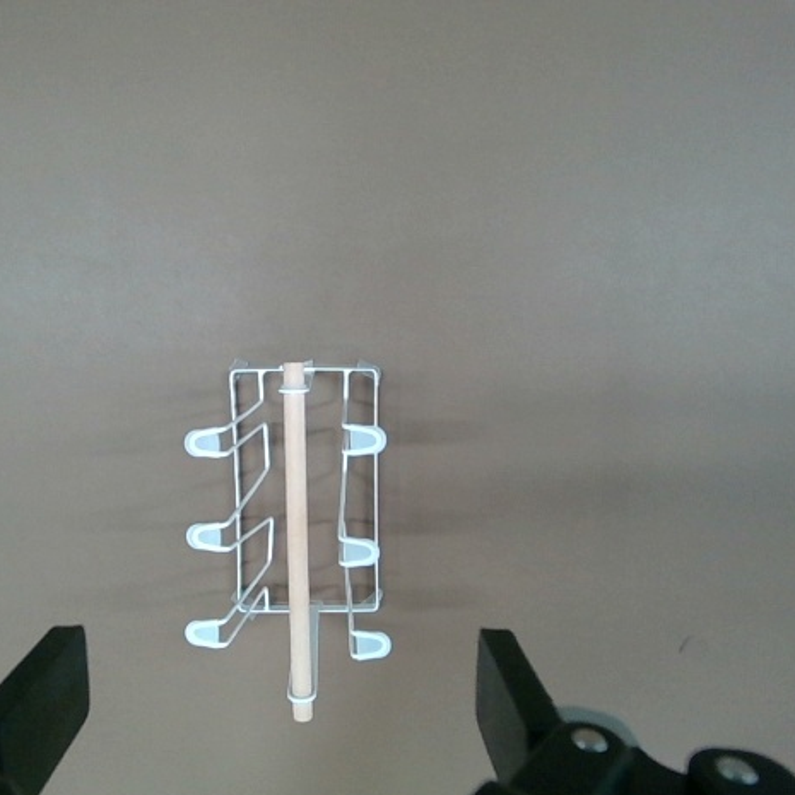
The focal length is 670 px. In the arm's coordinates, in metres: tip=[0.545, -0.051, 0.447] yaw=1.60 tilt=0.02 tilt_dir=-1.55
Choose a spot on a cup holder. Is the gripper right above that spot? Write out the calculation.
Cup holder: at (298, 547)
Where the gripper would land: (322, 442)
Error right in the picture ≈ -0.013 m
Error up in the picture ≈ -0.049 m
Picture right, in the arm's axes = (cos(yaw), sin(yaw)) = (cos(1.60), sin(1.60)) = (-0.029, 1.000)
Picture up, in the arm's axes = (-sin(yaw), cos(yaw)) = (-1.000, -0.029)
Move = error right · picture right + error up · picture up = -0.013 · (-0.029, 1.000) + (-0.049) · (-1.000, -0.029) = (0.049, -0.012) m
Goal = tip + move = (0.545, -0.051) + (0.049, -0.012) = (0.594, -0.063) m
Distance to move = √(0.049² + (-0.012)²) = 0.050 m
Lined up (within 0.02 m)? 0.050 ≥ 0.02, so no
